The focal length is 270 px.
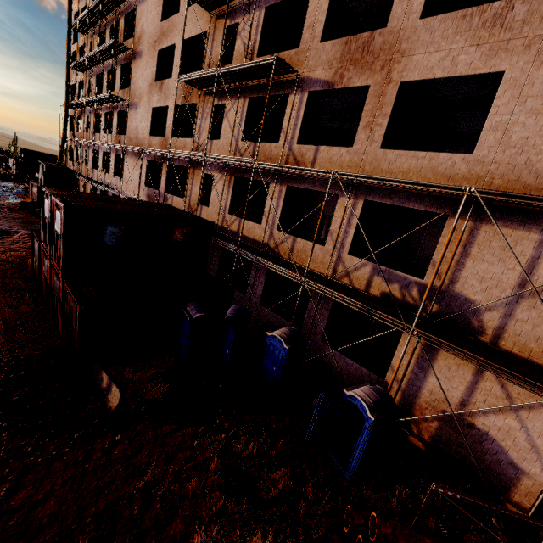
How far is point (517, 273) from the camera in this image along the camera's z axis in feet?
24.6

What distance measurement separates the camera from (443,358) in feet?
28.8

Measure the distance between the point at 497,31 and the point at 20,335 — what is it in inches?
726

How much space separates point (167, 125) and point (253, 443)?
21.5 meters

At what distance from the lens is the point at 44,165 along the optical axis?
26031 mm

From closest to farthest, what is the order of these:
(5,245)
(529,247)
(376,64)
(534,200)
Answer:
(534,200) < (529,247) < (376,64) < (5,245)

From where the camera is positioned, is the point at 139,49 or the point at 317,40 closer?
the point at 317,40

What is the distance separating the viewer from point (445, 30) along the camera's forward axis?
27.5 ft

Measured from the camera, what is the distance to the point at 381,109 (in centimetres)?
979

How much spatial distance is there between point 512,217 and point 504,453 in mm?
6761

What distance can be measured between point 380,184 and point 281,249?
534cm

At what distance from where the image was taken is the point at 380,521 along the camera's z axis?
19.0ft

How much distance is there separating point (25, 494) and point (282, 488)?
565 centimetres

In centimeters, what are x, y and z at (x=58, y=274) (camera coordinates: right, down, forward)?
(-821, 11, 1045)

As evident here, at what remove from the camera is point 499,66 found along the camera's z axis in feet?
24.9

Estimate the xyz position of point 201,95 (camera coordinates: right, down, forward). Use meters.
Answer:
(-4.44, -11.18, 17.23)

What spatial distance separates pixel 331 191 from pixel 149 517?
11.4 m

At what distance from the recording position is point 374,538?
5.66 m

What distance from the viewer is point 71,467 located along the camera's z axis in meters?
6.39

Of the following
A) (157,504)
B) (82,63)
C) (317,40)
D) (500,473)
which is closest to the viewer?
(157,504)

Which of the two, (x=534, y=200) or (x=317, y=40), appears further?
(x=317, y=40)

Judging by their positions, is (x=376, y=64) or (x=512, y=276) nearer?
(x=512, y=276)

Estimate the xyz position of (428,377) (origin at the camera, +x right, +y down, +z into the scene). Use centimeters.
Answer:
(526, 358, 912)
